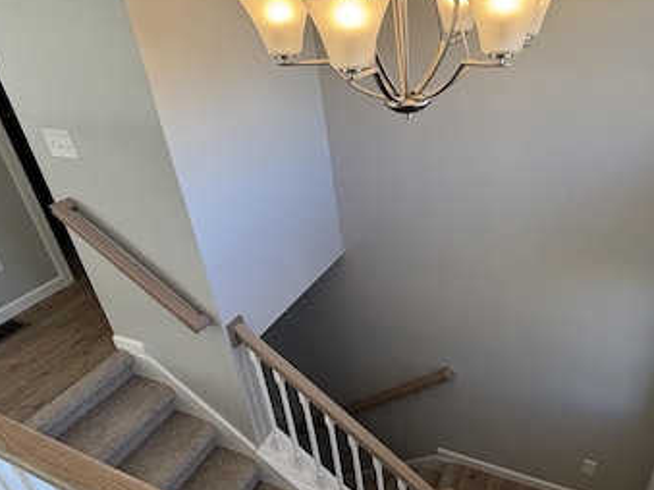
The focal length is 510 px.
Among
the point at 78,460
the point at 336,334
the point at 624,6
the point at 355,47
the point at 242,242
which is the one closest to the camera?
the point at 78,460

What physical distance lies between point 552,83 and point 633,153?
1.52ft

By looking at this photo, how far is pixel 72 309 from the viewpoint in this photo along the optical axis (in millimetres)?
3382

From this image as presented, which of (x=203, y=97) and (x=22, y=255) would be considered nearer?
(x=203, y=97)

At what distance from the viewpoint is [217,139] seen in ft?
7.05

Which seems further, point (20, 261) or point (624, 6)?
point (20, 261)

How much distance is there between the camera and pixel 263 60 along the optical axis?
232cm

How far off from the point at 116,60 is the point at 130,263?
0.85 metres

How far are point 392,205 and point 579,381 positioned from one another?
4.79 feet

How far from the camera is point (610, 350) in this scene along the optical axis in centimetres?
253

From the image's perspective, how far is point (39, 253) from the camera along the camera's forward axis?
3.54 metres

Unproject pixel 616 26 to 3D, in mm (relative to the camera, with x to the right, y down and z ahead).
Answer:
(1149, -862, 1903)

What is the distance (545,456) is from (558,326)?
3.40ft

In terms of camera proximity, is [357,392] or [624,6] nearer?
[624,6]

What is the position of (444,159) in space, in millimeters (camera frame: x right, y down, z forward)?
(607, -427, 2511)

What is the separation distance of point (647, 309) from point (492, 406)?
3.91 ft

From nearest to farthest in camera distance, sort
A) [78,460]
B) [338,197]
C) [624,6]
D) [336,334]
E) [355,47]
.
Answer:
[78,460]
[355,47]
[624,6]
[338,197]
[336,334]

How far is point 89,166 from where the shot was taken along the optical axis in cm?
221

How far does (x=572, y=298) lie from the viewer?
2.50 m

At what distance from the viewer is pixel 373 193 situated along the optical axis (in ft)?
9.31

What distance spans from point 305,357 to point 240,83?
7.48 feet

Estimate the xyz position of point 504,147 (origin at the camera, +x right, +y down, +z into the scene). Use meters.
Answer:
(0.85, -0.46, 2.33)

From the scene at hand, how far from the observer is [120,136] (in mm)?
2031
